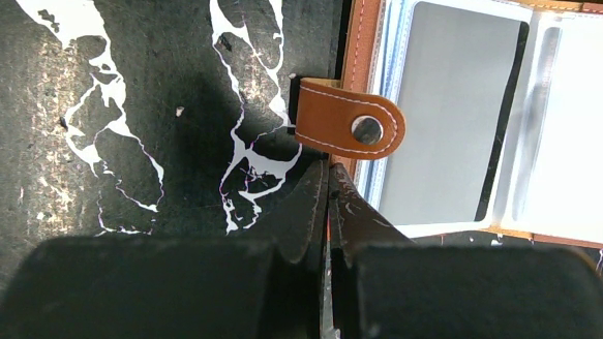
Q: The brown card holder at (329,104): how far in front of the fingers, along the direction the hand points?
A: Approx. 5 mm.
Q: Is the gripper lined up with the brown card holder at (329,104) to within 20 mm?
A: No.
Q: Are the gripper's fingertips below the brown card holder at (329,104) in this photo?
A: Yes.
